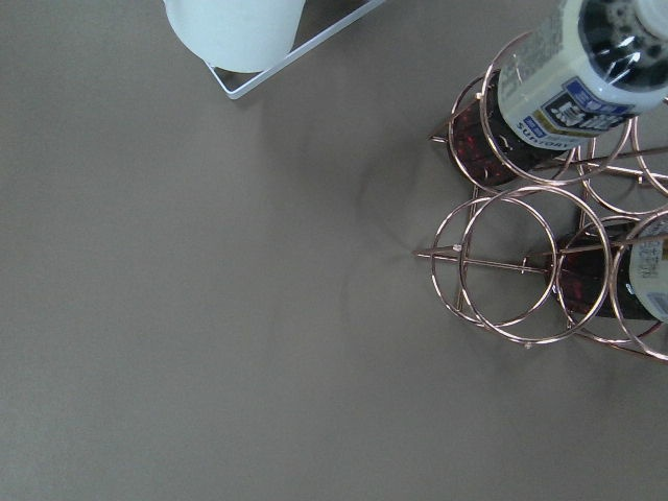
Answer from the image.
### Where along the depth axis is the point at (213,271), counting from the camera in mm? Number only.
379

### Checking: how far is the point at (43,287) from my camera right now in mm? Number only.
370

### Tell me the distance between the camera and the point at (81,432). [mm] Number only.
372

